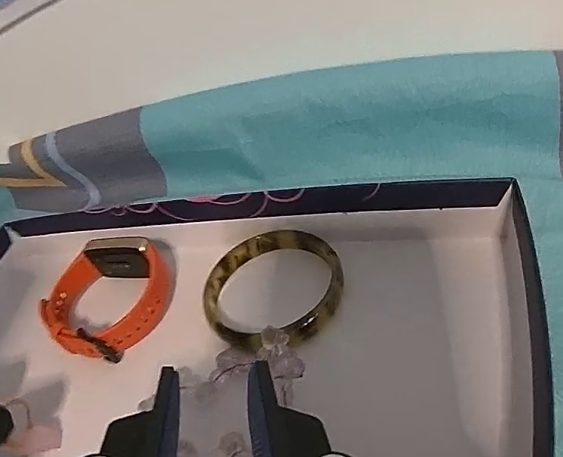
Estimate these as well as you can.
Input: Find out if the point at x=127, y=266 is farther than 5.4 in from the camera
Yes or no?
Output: Yes.
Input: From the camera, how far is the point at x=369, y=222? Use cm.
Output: Approximately 20.0 cm.
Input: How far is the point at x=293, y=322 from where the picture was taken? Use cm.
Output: Approximately 18.7 cm.
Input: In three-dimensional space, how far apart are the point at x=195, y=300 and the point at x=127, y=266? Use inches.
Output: Approximately 1.7 in.
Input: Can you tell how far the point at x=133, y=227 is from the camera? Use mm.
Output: Approximately 242 mm.
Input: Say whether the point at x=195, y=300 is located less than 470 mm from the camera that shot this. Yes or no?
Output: Yes.
